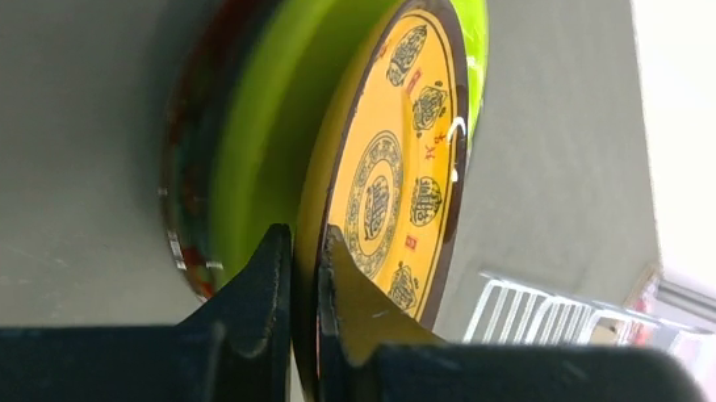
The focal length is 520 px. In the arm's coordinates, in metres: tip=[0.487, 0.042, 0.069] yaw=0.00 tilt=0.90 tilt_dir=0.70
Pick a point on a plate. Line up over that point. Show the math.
Plate: at (335, 5)
Where the gripper would land: (214, 194)
Gap right in the picture ≈ 0.016 m
Gap up in the picture ≈ 0.063 m
Picture right, in the arm's axes = (cos(yaw), sin(yaw)) = (cos(0.00), sin(0.00)) = (1.000, 0.000)
Picture up, in the arm's axes = (-sin(yaw), cos(yaw)) = (0.000, 1.000)
Move = gap right × picture right + gap up × picture up = 0.016 × (1.000, 0.000) + 0.063 × (0.000, 1.000) = (0.016, 0.063) m
New position = tip + move = (0.487, 0.042) + (0.016, 0.063) = (0.503, 0.105) m
Distance to move = √(0.016² + 0.063²) = 0.065 m
Lined up before moving (within 0.02 m)? 0.065 ≥ 0.02, so no
